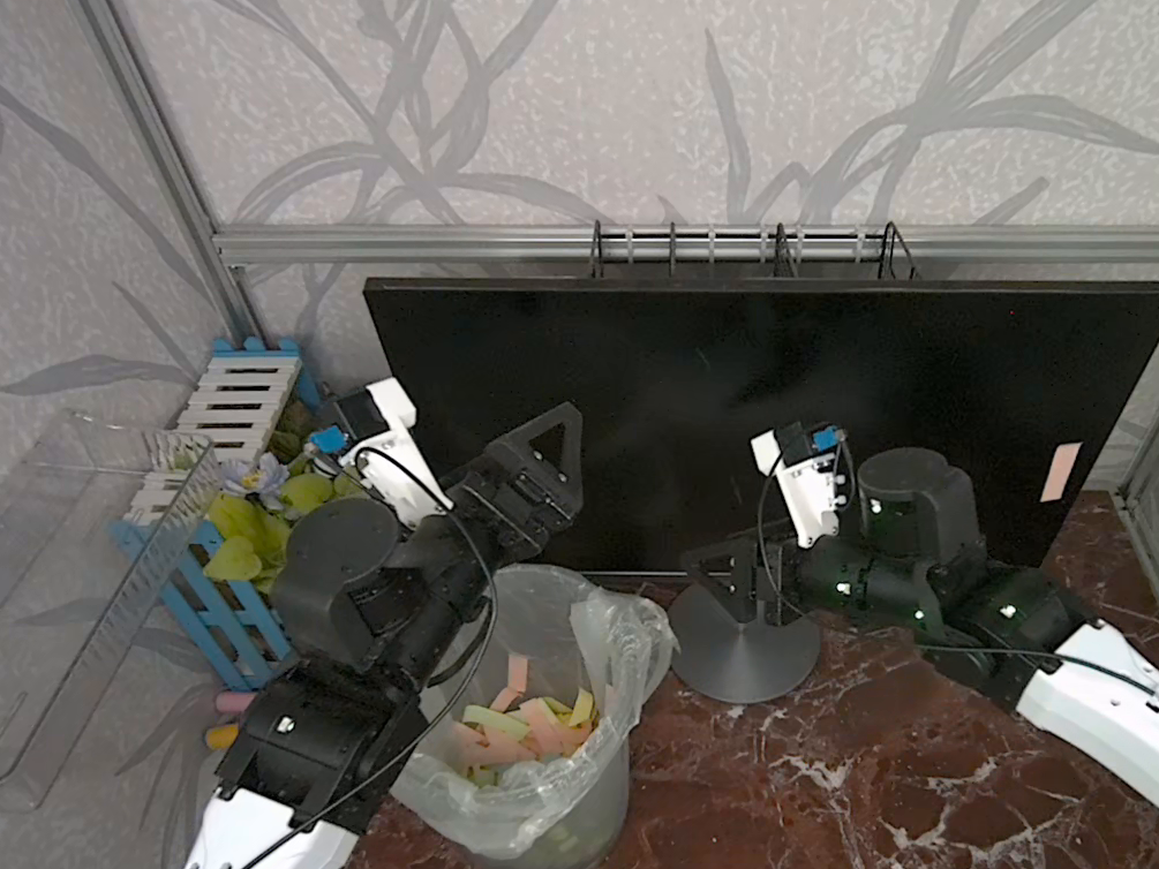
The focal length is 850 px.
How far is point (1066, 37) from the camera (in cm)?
82.9
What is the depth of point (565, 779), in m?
0.657
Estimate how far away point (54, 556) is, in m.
0.756
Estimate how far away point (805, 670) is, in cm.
103.2
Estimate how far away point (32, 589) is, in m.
0.734
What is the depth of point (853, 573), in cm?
60.8
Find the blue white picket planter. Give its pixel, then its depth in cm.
(234, 409), 93.8 cm
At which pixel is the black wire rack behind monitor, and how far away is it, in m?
(792, 249), 0.945 m
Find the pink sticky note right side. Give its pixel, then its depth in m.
(1054, 488), 0.791 m
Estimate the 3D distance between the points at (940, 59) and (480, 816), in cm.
82.8
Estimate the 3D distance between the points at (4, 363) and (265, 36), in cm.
39.1
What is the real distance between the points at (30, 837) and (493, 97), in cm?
81.1
